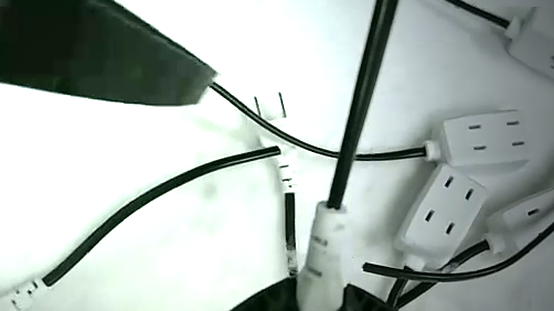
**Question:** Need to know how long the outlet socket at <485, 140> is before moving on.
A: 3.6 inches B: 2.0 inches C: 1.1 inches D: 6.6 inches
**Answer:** B: 2.0 inches

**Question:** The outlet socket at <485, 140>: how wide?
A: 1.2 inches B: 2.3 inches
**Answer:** A: 1.2 inches

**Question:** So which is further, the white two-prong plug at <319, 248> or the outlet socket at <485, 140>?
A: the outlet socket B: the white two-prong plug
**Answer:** A: the outlet socket

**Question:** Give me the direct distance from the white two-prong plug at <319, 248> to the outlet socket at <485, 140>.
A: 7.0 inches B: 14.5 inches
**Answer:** A: 7.0 inches

